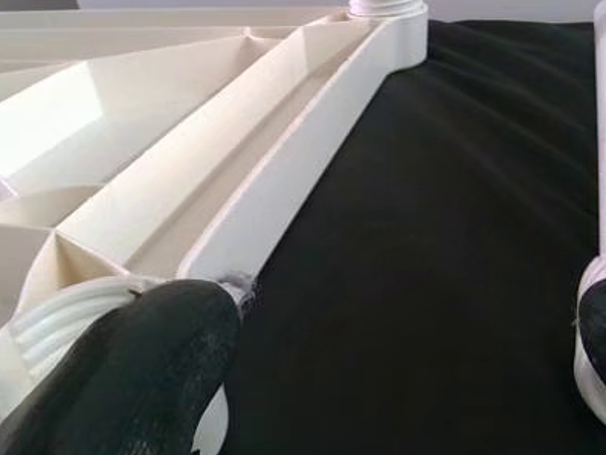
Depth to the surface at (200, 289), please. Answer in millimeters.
The camera is 94 mm from the surface at (200, 289).
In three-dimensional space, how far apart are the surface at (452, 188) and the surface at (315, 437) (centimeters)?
They're about 14.6 cm apart.
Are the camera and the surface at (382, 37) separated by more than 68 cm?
No
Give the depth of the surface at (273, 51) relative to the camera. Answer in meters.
That's 0.340 m.
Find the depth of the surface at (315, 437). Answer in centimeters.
Somewhere near 16.2 cm.
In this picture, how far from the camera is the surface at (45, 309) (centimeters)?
Close to 13.0 cm.
